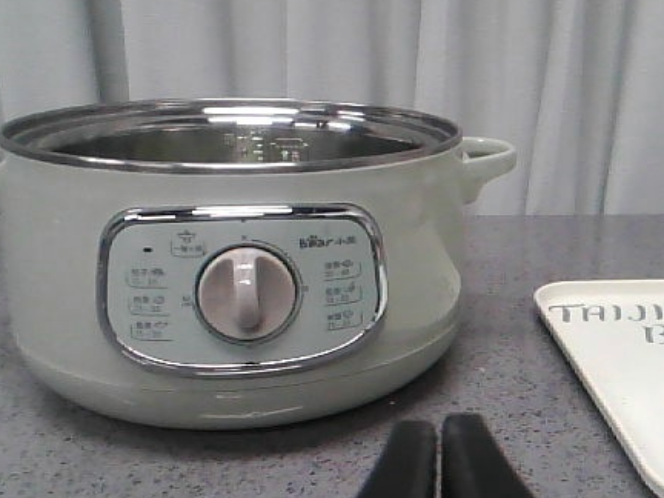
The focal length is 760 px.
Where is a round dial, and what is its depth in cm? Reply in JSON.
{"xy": [246, 286], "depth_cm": 30.7}
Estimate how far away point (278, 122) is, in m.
0.523
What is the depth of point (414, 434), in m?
0.109
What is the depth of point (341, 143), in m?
0.515
